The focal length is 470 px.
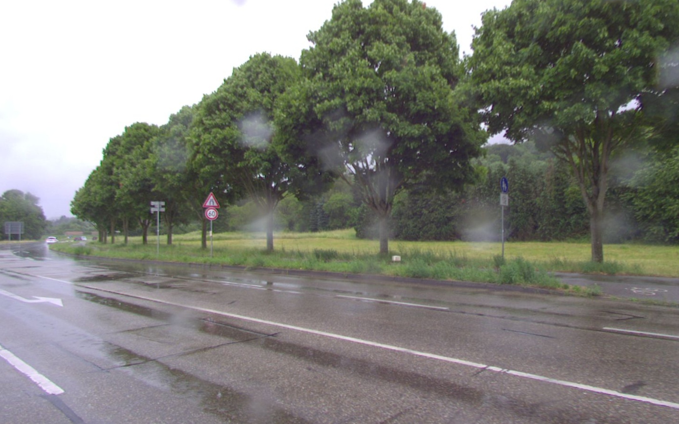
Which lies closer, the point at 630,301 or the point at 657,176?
the point at 630,301

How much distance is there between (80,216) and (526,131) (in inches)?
2872

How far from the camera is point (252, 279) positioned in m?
19.6

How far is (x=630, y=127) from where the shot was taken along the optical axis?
1545 cm

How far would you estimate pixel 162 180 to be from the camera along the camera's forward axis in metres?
37.6

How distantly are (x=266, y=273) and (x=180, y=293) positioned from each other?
22.3 feet

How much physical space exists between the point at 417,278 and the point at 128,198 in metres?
35.4

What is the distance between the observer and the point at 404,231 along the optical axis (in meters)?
58.5

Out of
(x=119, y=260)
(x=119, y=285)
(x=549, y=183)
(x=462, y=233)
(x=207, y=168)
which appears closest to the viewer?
(x=119, y=285)

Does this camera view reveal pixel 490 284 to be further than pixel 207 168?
No

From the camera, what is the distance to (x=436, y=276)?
43.2 ft

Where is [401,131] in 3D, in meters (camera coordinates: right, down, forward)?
(2.38, -2.99, 17.94)

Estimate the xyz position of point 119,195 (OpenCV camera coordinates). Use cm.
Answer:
(-1903, -136, 4271)

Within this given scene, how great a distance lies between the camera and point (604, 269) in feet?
46.1

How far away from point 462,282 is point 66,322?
9038 mm

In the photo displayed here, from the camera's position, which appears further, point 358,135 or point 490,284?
point 358,135

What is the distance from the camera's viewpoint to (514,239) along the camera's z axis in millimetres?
48646

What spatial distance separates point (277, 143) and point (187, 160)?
1268 centimetres

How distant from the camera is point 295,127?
20223 mm

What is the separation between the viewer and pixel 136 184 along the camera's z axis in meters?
41.3

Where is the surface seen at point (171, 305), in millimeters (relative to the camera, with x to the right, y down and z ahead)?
(-3417, 1867, 9919)

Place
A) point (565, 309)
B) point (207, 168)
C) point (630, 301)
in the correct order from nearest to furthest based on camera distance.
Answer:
point (630, 301)
point (565, 309)
point (207, 168)

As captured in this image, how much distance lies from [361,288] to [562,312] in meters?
5.08
